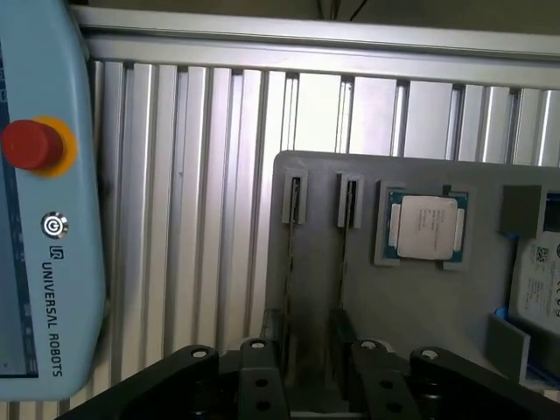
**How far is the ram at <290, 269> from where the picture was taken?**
24.6 cm.

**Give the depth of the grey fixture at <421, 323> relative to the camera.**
24.7 cm.

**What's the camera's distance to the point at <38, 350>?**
23.1 cm.

